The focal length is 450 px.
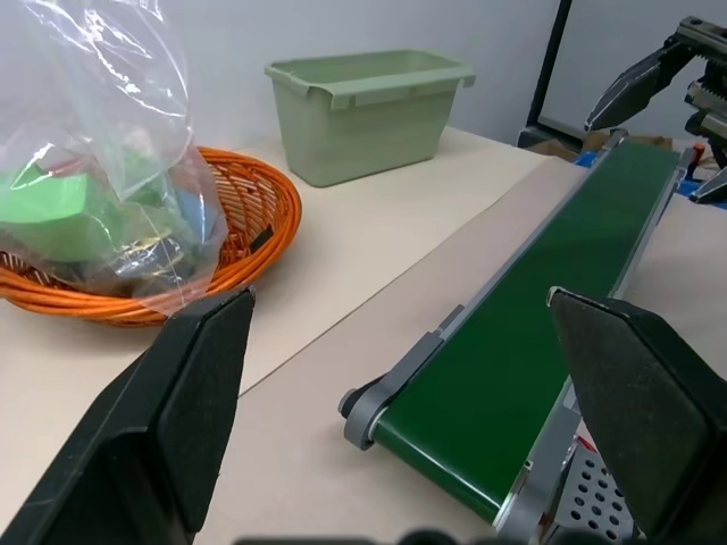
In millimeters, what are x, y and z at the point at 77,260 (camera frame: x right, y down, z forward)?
(-213, -10, 332)

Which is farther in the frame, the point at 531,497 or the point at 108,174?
the point at 108,174

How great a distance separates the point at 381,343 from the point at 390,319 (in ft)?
0.11

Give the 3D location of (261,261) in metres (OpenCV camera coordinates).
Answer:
(-0.086, -0.011, 0.382)

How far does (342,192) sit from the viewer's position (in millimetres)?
608

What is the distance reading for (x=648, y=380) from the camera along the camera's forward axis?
2.76 inches

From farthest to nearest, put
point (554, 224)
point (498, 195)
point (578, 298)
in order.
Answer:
point (498, 195)
point (554, 224)
point (578, 298)

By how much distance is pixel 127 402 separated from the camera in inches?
2.42

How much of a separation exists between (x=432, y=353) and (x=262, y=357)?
0.472 feet

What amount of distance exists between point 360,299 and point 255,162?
0.20 metres

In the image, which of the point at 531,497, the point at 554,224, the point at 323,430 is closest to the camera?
the point at 531,497

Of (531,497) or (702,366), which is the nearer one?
(702,366)

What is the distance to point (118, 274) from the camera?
1.066ft

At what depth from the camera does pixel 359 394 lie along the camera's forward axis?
0.27 meters

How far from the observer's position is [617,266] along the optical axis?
388 millimetres

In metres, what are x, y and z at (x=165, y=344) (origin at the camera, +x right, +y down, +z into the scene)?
(-0.032, 0.011, 0.071)

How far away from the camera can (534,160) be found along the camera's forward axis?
760 millimetres

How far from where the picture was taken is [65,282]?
34.4cm

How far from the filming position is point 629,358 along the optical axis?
0.245ft

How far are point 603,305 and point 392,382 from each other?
0.651 ft

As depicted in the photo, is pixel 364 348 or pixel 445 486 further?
pixel 364 348

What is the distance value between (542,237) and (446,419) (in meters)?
0.23
